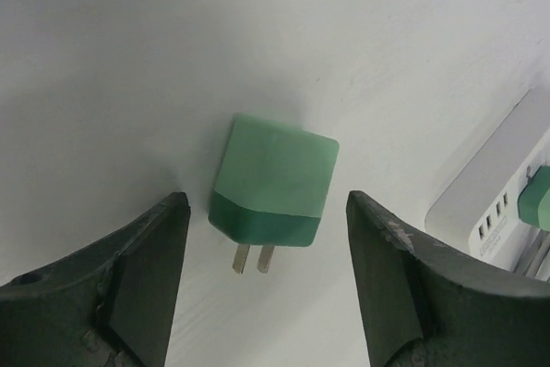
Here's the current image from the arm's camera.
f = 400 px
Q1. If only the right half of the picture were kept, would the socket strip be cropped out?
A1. no

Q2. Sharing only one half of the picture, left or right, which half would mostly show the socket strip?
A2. right

